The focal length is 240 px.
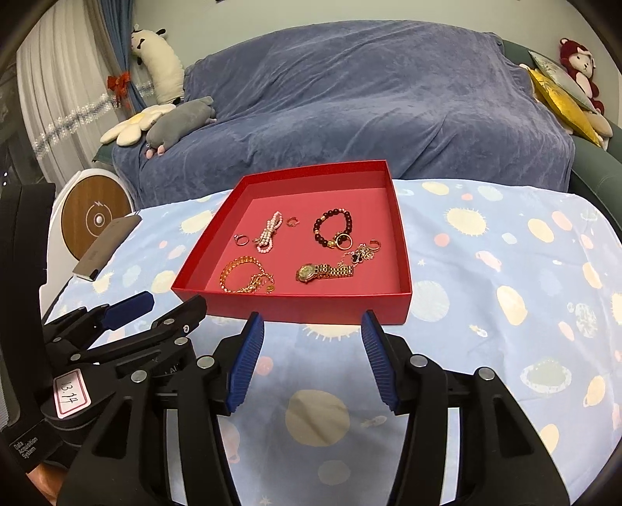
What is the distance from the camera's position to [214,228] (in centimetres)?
31.1

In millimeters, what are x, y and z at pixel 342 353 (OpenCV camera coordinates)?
(27, 89, 198)

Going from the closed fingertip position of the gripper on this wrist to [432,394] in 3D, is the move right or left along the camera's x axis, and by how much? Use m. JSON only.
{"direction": "right", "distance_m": 0.035}

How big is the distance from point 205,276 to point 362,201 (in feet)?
0.809

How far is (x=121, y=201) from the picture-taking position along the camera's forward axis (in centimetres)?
93.7

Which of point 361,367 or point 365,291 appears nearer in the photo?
point 361,367

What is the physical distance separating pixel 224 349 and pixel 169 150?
3.979 ft

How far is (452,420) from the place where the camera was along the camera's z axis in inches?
5.13

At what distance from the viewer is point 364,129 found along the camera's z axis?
0.702 meters

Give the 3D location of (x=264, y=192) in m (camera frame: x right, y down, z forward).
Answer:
(-0.081, -0.105, 0.405)

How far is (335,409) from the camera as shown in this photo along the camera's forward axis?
0.533 feet

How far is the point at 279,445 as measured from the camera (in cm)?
14.5

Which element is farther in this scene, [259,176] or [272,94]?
[272,94]

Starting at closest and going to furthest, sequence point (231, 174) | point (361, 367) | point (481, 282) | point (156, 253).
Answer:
1. point (361, 367)
2. point (481, 282)
3. point (156, 253)
4. point (231, 174)

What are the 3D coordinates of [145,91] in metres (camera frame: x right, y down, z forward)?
(-1.340, -1.306, 1.251)

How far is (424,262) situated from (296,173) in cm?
24.0

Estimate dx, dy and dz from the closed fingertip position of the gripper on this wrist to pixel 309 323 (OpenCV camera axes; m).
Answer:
(-0.003, 0.032, 0.095)

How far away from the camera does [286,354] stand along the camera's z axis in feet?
0.679

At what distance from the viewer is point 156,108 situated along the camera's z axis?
40.67 inches

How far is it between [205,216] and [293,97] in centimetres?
89.2

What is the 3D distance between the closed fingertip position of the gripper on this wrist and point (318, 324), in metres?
0.098

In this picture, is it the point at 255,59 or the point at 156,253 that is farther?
the point at 255,59

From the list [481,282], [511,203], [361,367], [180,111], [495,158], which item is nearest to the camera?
[361,367]

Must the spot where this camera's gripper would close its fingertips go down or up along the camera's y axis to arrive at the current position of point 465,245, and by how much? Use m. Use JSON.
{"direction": "up", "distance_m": 0.045}

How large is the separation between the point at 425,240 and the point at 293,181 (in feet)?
0.748

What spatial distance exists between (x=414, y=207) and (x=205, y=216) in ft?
1.177

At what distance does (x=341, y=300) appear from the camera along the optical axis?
186mm
